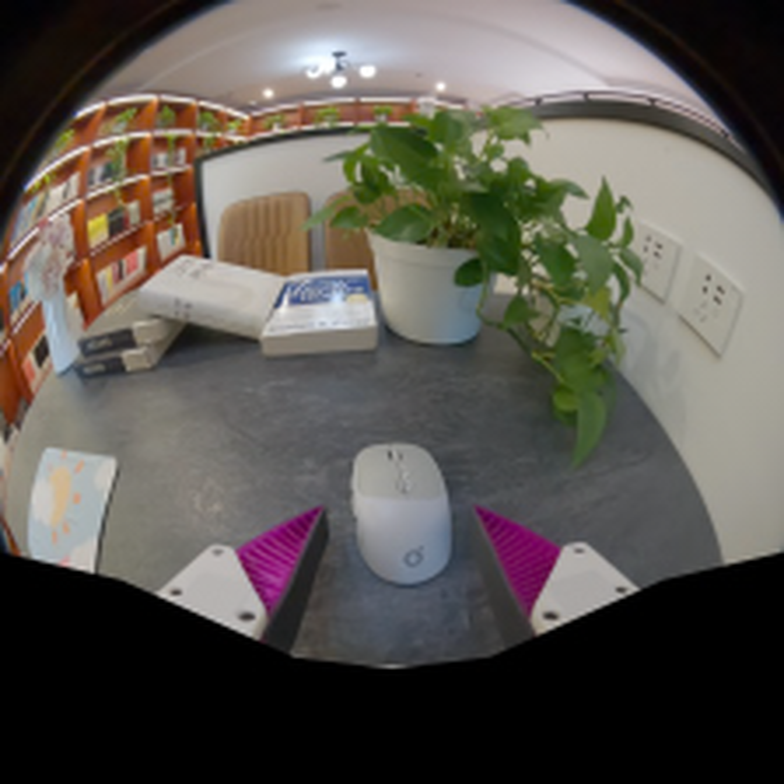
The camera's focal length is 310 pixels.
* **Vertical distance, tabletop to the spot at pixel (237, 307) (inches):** 2.0
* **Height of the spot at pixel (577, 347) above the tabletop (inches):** 2.8
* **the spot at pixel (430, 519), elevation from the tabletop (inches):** 1.4
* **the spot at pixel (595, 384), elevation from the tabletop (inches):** 2.4
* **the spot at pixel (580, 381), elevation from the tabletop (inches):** 2.3
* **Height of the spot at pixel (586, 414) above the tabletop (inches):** 1.9
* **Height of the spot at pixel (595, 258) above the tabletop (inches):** 6.6
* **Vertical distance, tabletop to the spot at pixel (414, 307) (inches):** 2.0
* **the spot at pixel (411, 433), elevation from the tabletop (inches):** 0.0
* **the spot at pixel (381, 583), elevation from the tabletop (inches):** 0.0
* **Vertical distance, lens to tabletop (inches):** 8.1
